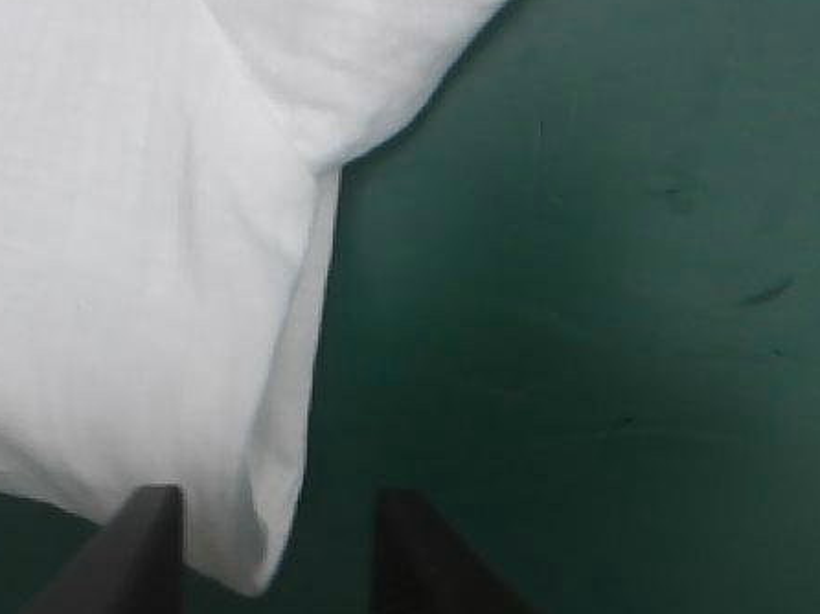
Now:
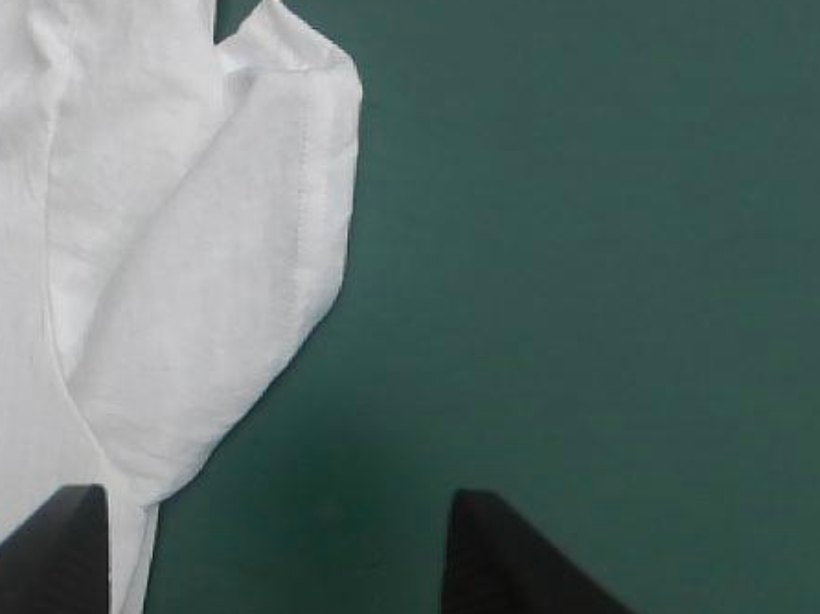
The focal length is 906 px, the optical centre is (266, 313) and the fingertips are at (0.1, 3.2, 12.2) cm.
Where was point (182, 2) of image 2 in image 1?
out of view
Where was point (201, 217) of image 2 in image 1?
out of view
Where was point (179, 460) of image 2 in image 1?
[382, 75]
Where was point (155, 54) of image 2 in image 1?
out of view
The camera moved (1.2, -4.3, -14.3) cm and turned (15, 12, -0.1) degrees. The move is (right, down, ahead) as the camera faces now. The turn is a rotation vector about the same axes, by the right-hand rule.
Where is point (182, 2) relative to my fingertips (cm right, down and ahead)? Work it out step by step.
In image 1: out of view, so can't triangulate
Estimated depth ≈ 30.0 cm
Right of the camera = (x − centre x) × depth / focal length = (182 − 266) × 30.0 / 906 = -2.8 cm
Down from the camera = (y − centre y) × depth / focal length = (2 − 313) × 30.0 / 906 = -10.3 cm
Offset = (right, down, depth) − fingertips = (-2.8, -10.3, 30.0) − (0.1, 3.2, 12.2) = (-2.9, -13.5, 17.8) cm
Would closing now pinch that exact spot? no
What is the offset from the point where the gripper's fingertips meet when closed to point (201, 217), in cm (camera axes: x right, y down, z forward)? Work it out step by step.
In image 1: out of view, so can't triangulate
Estimated depth ≈ 29.8 cm
Right of the camera = (x − centre x) × depth / focal length = (201 − 266) × 29.8 / 906 = -2.1 cm
Down from the camera = (y − centre y) × depth / focal length = (217 − 313) × 29.8 / 906 = -3.2 cm
Offset = (right, down, depth) − fingertips = (-2.1, -3.2, 29.8) − (0.1, 3.2, 12.2) = (-2.2, -6.4, 17.6) cm
Would closing now pinch that exact spot? no
